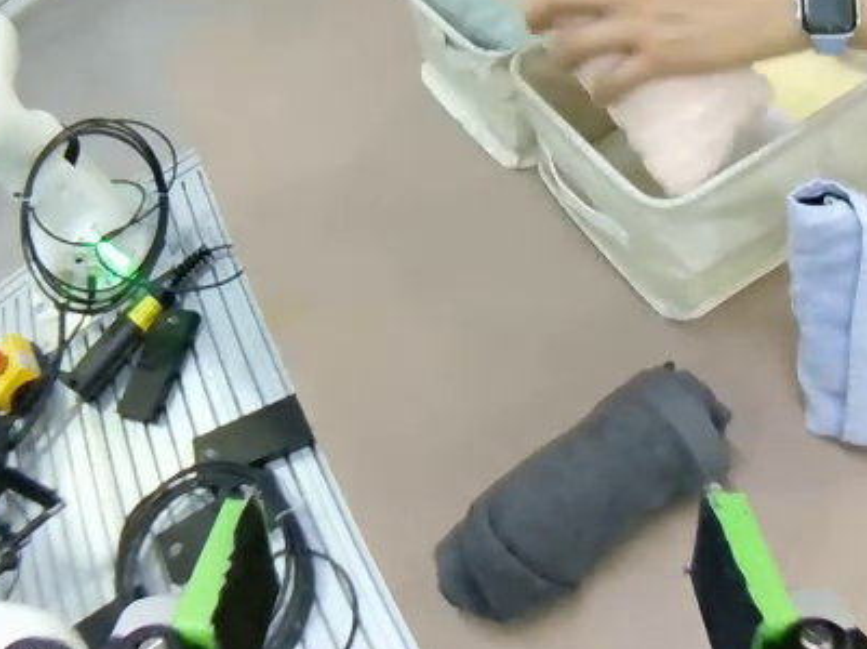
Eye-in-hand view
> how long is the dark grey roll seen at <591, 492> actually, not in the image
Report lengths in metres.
0.215
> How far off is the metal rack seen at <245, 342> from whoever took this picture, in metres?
0.885
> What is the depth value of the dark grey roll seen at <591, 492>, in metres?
0.458
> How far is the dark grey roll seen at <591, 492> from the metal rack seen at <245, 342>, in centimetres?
55.3
